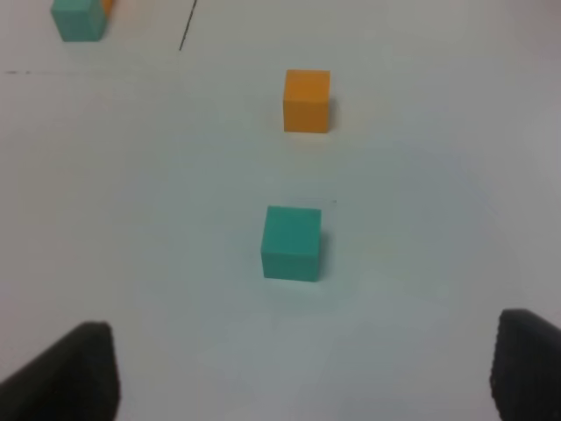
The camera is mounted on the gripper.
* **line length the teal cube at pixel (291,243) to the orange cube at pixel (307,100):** 5.8 inches
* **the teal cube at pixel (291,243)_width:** 1.6 inches
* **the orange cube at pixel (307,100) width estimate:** 1.5 inches
